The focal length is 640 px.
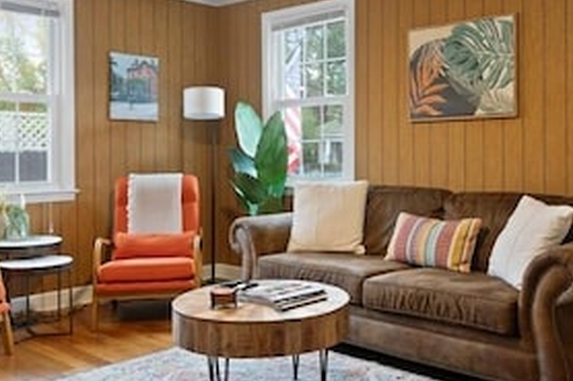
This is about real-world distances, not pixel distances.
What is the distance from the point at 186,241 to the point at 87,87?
1427 millimetres

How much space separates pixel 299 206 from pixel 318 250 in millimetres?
343

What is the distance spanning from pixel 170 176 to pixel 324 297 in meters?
2.28

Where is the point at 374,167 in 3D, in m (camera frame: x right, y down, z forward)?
(0.64, -0.17, 4.54)

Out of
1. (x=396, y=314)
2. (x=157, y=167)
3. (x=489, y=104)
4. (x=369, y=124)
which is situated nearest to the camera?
(x=396, y=314)

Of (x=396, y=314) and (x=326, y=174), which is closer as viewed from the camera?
(x=396, y=314)

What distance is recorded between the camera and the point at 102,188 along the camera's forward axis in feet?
16.5

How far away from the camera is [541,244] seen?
2907mm

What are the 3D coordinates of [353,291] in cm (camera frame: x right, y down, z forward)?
(37, 53, 340)

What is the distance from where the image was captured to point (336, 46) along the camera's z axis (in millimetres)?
4800

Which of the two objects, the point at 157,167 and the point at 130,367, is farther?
the point at 157,167

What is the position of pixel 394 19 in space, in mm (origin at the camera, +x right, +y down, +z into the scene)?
(761, -1193, 4309)

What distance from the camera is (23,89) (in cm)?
466

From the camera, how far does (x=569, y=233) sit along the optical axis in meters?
3.10

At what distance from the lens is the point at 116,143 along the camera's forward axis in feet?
16.7

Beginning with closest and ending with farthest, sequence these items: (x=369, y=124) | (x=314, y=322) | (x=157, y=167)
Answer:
(x=314, y=322), (x=369, y=124), (x=157, y=167)

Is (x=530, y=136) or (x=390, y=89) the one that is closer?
(x=530, y=136)

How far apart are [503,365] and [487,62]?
74.3 inches

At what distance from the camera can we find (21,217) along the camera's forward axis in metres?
4.46

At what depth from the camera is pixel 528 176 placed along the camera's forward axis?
12.1 ft

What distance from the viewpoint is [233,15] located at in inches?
217

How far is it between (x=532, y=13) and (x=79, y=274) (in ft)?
12.0

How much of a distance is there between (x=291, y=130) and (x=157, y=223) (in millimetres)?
1280
